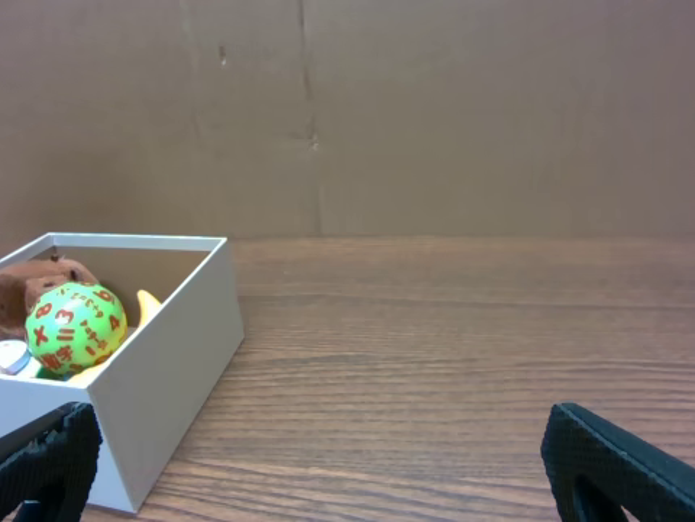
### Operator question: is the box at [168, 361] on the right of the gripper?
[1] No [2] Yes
1

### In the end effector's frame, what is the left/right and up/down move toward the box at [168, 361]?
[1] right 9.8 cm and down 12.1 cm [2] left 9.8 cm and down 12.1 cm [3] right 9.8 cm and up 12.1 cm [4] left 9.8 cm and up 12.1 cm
2

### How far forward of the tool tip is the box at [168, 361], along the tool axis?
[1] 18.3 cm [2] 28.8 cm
1

